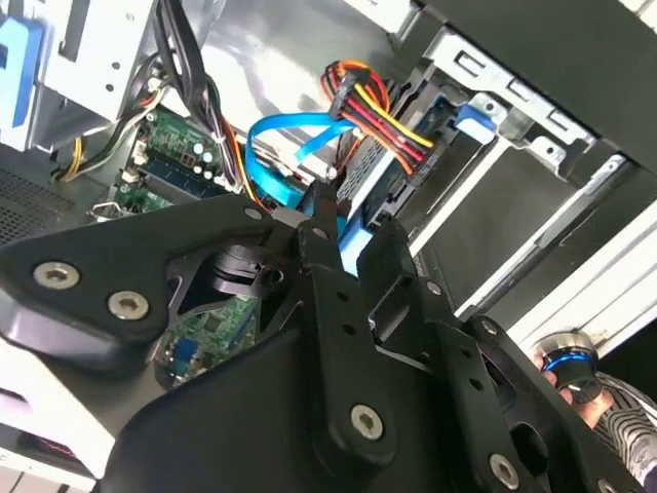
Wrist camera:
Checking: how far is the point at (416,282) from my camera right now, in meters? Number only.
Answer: 0.121
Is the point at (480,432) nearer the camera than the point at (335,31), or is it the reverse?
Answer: point at (480,432)
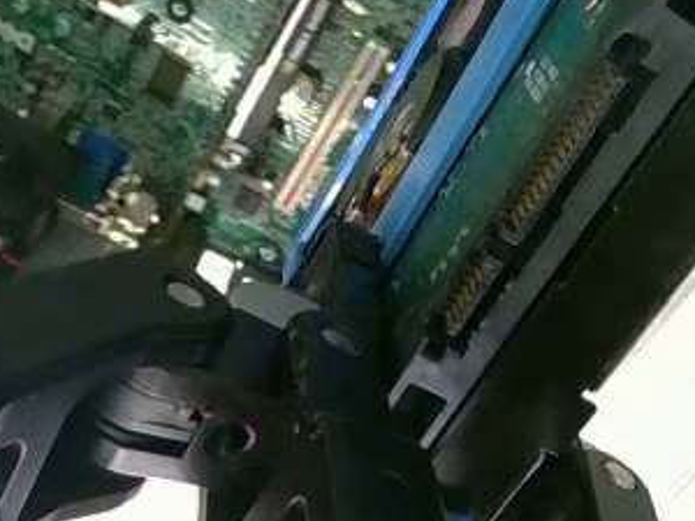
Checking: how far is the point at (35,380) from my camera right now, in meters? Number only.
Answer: 0.087
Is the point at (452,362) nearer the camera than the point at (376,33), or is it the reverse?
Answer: point at (452,362)
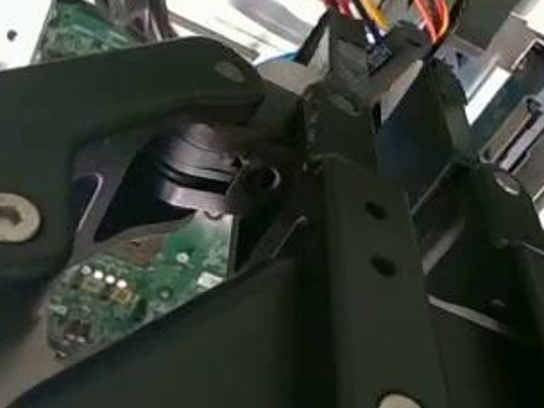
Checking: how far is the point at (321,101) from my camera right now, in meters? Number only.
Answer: 0.112
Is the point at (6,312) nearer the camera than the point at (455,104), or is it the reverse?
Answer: point at (6,312)
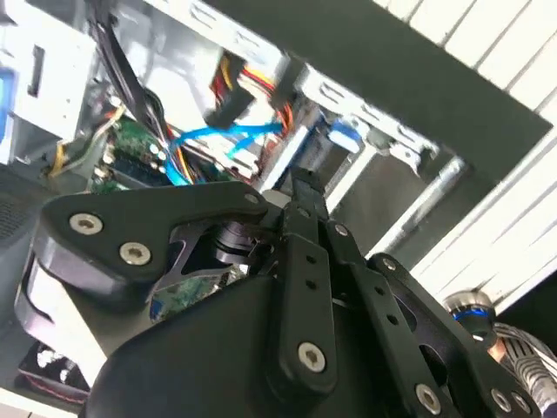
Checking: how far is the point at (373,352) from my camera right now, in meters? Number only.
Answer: 0.077
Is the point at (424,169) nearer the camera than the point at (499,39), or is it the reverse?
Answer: point at (424,169)
